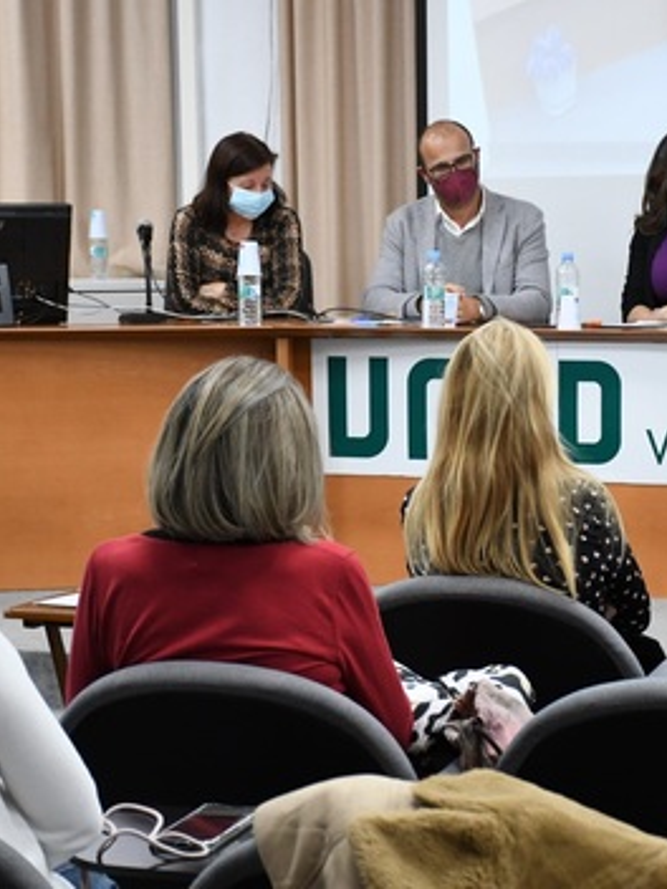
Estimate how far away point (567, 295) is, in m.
4.97
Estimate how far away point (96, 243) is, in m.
6.89
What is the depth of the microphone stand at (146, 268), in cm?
523.8
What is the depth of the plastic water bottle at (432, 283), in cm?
505.9
